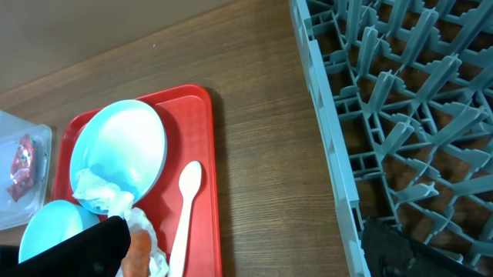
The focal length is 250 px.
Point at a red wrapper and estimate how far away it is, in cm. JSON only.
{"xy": [23, 169], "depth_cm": 43.0}
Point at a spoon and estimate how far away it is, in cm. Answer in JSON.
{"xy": [189, 183], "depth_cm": 34.7}
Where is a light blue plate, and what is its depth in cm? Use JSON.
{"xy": [120, 148], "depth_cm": 41.2}
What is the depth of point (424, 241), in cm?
25.0
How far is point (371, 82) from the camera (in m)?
0.310
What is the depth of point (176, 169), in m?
0.368
